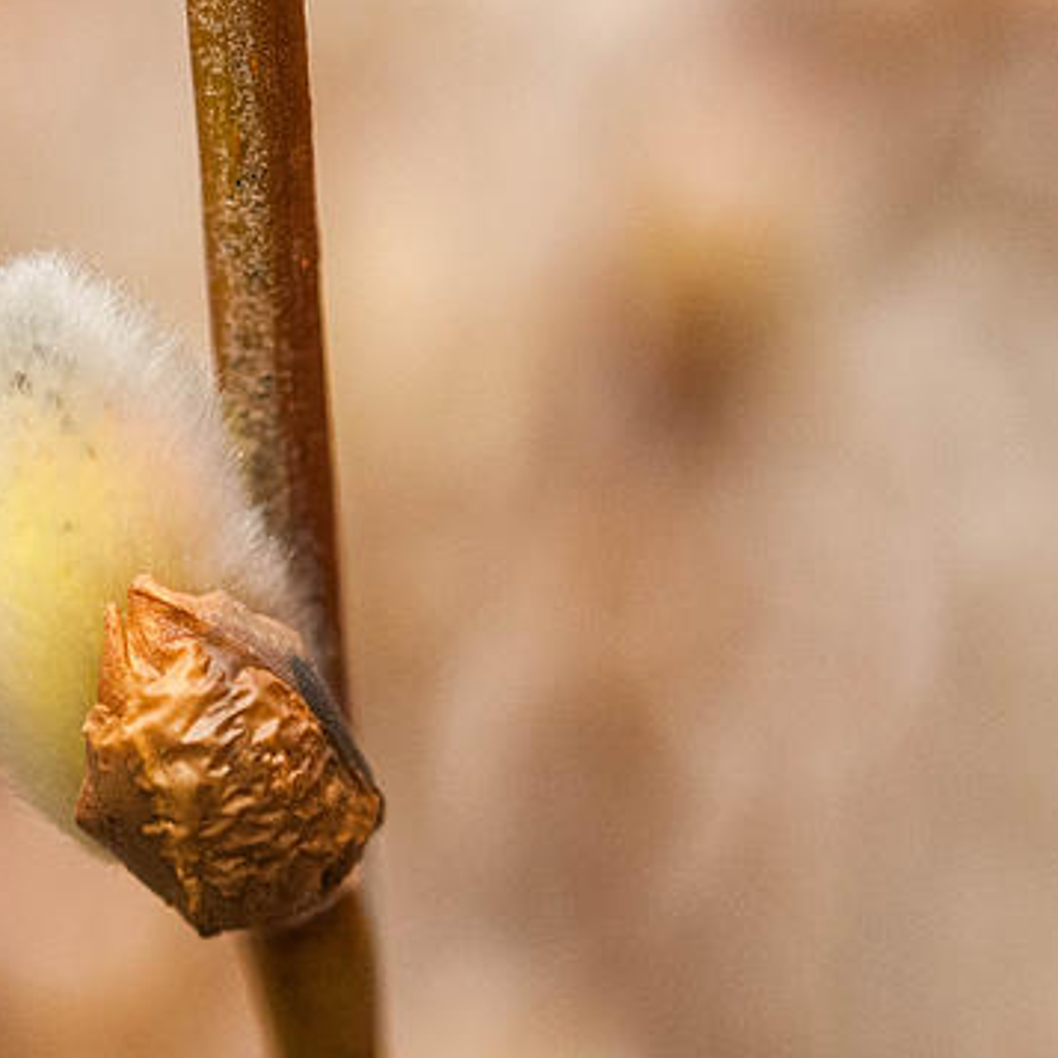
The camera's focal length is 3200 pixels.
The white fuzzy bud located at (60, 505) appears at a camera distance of 6.6 cm.
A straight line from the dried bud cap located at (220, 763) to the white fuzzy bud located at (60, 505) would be 0.6 cm long.
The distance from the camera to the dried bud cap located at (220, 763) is 6.3 cm.
